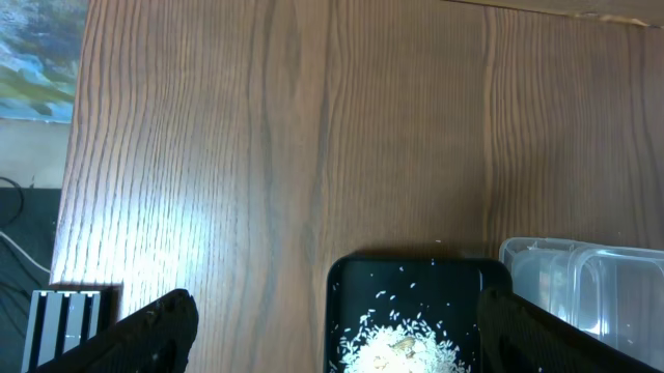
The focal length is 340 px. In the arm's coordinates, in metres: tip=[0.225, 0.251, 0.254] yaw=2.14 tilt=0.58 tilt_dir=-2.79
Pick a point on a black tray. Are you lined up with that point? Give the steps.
Black tray: at (450, 280)
Spot straight below the gripper: (297, 246)
Offset right in the picture ≈ 0.168 m
Offset up in the picture ≈ -0.038 m
Picture right, in the arm's axes = (cos(yaw), sin(yaw)) = (cos(2.14), sin(2.14)) = (-0.539, 0.842)
Picture up, in the arm's axes = (-sin(yaw), cos(yaw)) = (-0.842, -0.539)
Move = offset right × picture right + offset up × picture up = 0.168 × (-0.539, 0.842) + (-0.038) × (-0.842, -0.539) = (-0.059, 0.162) m
New position = tip + move = (0.225, 0.251) + (-0.059, 0.162) = (0.166, 0.413) m
Length of the move = √((-0.059)² + 0.162²) = 0.172 m
Lined up (within 0.02 m)? 0.172 ≥ 0.02, so no
